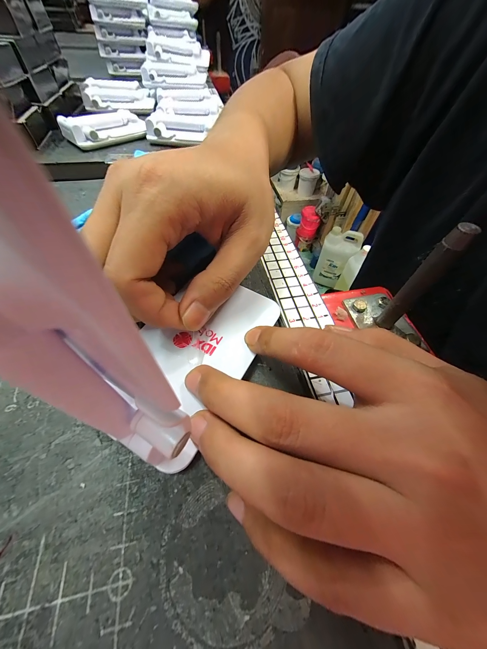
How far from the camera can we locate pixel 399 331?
17.0 cm

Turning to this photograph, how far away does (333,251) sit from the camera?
113.0 cm

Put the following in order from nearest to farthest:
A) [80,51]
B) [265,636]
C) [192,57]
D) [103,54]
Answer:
1. [265,636]
2. [192,57]
3. [103,54]
4. [80,51]

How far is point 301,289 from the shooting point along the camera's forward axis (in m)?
0.16

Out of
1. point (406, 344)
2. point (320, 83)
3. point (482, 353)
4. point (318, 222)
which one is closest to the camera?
point (406, 344)

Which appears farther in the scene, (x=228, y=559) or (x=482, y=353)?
(x=482, y=353)

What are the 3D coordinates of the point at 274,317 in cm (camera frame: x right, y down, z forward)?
(1.9, -0.4, 14.1)

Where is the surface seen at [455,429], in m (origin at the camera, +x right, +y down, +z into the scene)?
(0.068, 0.034, 0.072)

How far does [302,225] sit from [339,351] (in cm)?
142.1

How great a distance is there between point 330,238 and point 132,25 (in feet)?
3.07

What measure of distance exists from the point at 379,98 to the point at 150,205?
243 mm

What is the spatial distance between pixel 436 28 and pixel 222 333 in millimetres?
258

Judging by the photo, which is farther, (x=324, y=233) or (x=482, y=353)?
(x=324, y=233)

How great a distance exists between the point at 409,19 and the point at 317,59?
84 mm

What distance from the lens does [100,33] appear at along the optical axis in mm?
490

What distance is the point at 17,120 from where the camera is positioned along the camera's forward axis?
0.26m

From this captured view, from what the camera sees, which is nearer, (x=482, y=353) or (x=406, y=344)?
(x=406, y=344)

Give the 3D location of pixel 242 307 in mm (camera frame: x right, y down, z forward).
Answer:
(-1, -11, 145)

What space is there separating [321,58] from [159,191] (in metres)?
0.27

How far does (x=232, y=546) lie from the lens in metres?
0.09

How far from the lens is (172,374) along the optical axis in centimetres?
11.8

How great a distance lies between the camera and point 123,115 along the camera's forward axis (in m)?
0.30

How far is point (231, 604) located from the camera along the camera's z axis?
0.08 meters
